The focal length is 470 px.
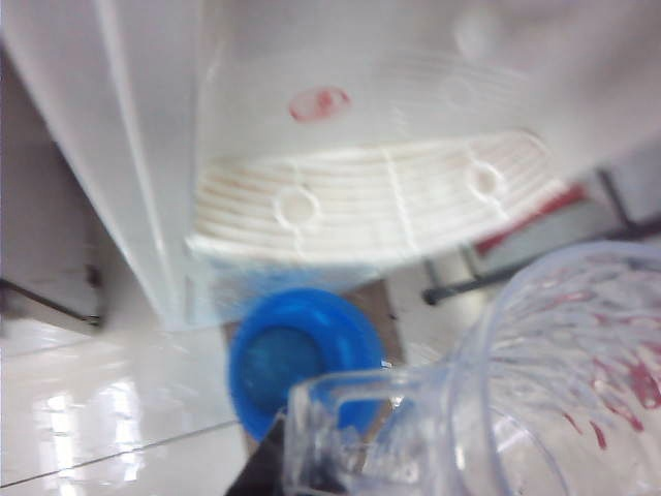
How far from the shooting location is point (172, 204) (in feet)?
0.61

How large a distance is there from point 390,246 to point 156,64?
0.598 ft

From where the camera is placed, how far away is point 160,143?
0.14 meters

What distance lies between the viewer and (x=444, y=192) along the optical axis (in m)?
0.28

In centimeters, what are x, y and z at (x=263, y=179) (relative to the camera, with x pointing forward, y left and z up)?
(24.3, 3.9, 3.6)

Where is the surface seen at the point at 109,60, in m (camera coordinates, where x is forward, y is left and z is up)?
(0.099, 0.048, 0.040)

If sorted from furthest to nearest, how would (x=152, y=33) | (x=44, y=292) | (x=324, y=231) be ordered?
(x=44, y=292), (x=324, y=231), (x=152, y=33)

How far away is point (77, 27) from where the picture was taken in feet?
0.29

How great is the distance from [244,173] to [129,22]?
0.513 ft

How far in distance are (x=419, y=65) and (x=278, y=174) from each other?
0.09 m

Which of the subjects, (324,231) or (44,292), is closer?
(324,231)

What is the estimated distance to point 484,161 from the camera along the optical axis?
0.947ft

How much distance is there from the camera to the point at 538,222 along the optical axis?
2.039ft

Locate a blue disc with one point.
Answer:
[300, 357]

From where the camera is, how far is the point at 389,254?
0.877ft

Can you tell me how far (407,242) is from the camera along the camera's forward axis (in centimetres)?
27.1

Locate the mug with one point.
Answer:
(564, 383)

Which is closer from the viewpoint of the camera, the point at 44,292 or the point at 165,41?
the point at 165,41

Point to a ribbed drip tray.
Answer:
(382, 202)
